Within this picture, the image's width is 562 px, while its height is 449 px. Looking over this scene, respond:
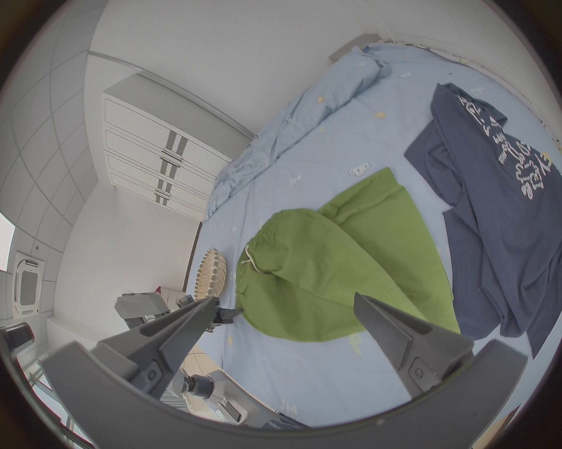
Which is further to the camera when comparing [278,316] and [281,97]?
[281,97]

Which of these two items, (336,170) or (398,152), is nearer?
(398,152)

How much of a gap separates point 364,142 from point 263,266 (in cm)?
41.7

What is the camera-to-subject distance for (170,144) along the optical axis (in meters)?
1.14

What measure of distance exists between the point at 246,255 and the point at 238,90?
1.61 meters

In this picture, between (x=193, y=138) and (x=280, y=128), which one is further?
(x=193, y=138)

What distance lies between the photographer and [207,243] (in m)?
1.02

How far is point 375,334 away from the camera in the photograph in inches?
2.38

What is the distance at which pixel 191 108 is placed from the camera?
1168 millimetres

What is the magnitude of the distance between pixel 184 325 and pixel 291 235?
0.30 m

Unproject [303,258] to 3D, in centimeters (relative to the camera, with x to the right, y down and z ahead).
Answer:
(4.7, 6.8, 29.8)

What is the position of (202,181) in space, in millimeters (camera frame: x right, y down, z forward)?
(-900, -506, 1610)

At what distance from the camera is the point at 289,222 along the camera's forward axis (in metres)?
0.40

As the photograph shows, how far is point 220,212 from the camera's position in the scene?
1.06m

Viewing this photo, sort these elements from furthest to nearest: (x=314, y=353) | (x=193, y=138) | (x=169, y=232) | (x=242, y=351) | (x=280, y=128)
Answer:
(x=169, y=232)
(x=193, y=138)
(x=280, y=128)
(x=242, y=351)
(x=314, y=353)

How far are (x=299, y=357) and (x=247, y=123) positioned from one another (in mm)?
1930

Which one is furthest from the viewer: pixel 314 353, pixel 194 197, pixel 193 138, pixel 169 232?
pixel 169 232

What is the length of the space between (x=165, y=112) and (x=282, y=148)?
1.27 meters

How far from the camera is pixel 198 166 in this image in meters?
1.41

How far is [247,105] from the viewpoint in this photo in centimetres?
130.2

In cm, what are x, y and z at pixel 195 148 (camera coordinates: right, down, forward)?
(-79.1, -71.8, 121.0)

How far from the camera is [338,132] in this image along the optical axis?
425 mm

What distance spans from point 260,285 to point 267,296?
0.03 metres
